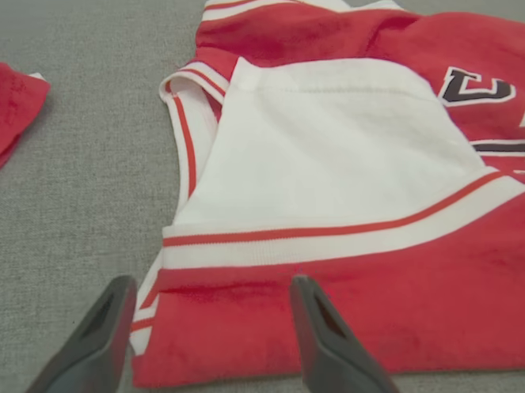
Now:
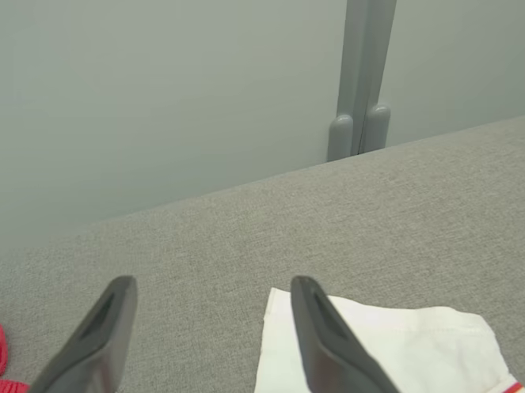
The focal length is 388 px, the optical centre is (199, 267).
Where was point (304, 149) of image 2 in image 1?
hidden
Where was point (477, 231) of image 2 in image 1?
hidden
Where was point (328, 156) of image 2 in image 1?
hidden
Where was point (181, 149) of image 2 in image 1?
out of view
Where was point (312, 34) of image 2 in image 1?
out of view
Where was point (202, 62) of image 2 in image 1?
out of view
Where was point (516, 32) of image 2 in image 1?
out of view
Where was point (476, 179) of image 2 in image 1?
out of view
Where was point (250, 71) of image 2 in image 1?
out of view
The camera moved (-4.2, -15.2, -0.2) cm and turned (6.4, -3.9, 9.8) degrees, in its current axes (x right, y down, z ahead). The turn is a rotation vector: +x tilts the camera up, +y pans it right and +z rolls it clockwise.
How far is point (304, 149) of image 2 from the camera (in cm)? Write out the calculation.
In image 1: hidden, so can't triangulate
Depth by eye ≈ 67.1 cm
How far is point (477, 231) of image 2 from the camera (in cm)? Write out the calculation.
In image 1: hidden, so can't triangulate
Depth by eye ≈ 28.4 cm
